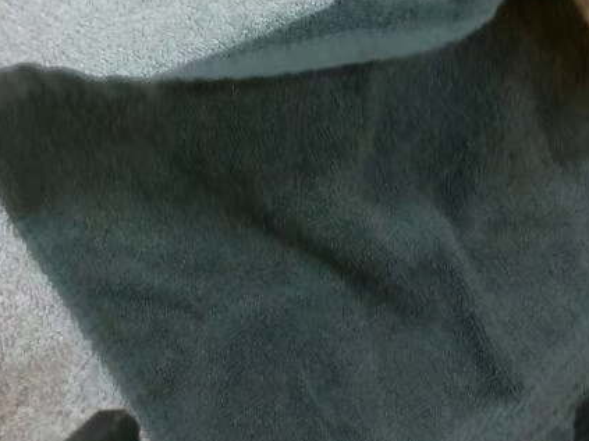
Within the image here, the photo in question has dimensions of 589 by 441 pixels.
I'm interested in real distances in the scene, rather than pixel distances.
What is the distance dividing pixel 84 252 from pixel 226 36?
0.349ft

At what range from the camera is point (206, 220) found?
332 mm

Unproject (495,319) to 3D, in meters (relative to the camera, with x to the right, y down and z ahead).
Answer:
(0.087, 0.043, 0.364)

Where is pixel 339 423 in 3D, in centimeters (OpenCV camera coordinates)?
(1.8, 8.0, 33.2)

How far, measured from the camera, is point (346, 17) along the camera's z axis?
37.1 cm

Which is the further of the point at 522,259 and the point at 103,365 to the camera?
the point at 522,259

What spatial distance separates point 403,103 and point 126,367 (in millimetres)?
162

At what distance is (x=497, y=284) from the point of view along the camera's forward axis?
36.8 cm

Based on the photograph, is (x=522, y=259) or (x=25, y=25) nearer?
(x=25, y=25)

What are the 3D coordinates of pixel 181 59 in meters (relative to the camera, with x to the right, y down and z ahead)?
(-0.045, -0.064, 0.343)

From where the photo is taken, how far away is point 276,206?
342mm

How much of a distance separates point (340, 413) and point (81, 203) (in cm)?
12.8

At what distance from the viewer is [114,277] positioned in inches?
12.47

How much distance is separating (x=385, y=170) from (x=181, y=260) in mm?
96

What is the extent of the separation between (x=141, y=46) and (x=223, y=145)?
0.049m

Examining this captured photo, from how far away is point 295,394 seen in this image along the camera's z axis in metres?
0.329

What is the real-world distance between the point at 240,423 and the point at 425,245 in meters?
0.109

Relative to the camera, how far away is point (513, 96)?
0.389 m

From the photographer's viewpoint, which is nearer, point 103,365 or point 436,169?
point 103,365

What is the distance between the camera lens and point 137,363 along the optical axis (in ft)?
1.025

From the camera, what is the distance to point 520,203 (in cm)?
37.9
